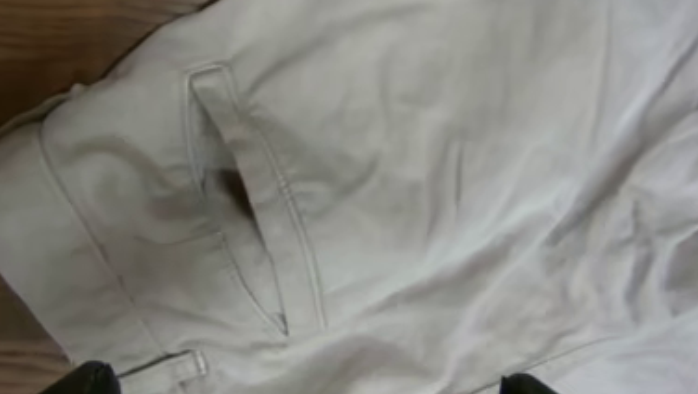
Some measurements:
1. How much distance separates the camera from the open pocket slit seen at (245,199)? A rough figure will do.
The open pocket slit seen at (245,199) sits about 0.27 metres away.
2. What's the camera depth reading for the surface at (418,370)? A rough figure will do.
That's 0.31 metres.
3. What distance separates the surface at (613,181) from the camera? A rough figure will do.
Estimated at 0.32 metres.
4. Please tell me the depth of the surface at (320,12) as seen from the camera. A rough figure will do.
Depth: 0.27 metres.
5. What's the camera depth reading for the surface at (600,19)? A rough figure will do.
That's 0.30 metres.
6. How far from the surface at (418,370) is the open pocket slit seen at (245,199)? A rough figure will do.
That's roughly 0.12 metres.
